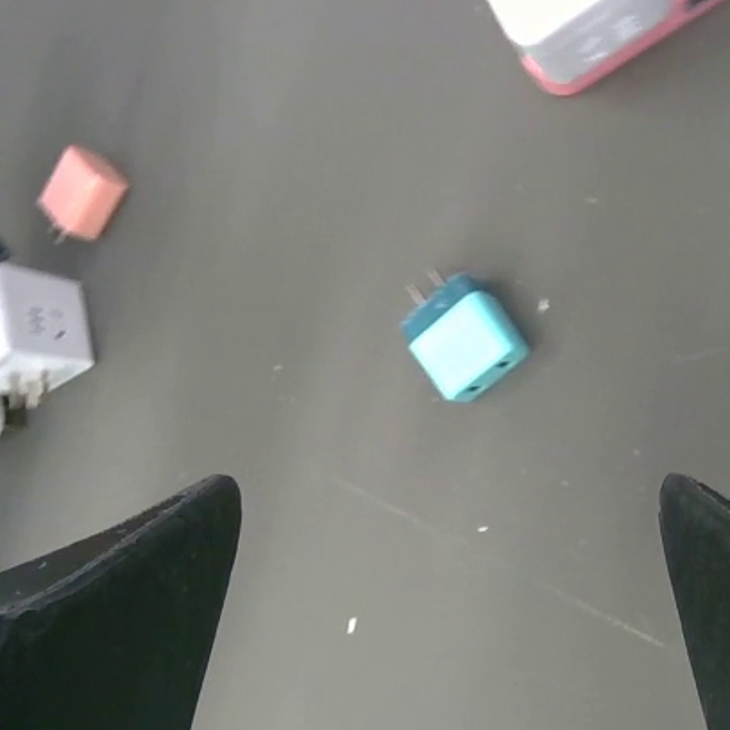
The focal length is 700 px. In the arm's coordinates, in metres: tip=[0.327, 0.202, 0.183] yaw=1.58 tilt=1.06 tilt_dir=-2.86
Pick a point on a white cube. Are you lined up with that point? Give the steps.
White cube: at (20, 333)
Going straight down, the gripper lands at: (623, 487)
Offset right in the picture ~ -0.342 m
Offset up in the picture ~ 0.089 m
Picture right, in the arm's axes = (cos(yaw), sin(yaw)) = (cos(1.58), sin(1.58)) = (-0.009, 1.000)
Picture up, in the arm's axes = (-sin(yaw), cos(yaw)) = (-1.000, -0.009)
Move = offset right * picture right + offset up * picture up = -0.342 * (-0.009, 1.000) + 0.089 * (-1.000, -0.009) = (-0.086, -0.343) m
Target = tip + move = (0.327, 0.202) + (-0.086, -0.343) = (0.241, -0.141) m
Length of the move = sqrt((-0.086)**2 + (-0.343)**2) = 0.354 m
Lined up (within 0.02 m)? 0.354 >= 0.02, so no
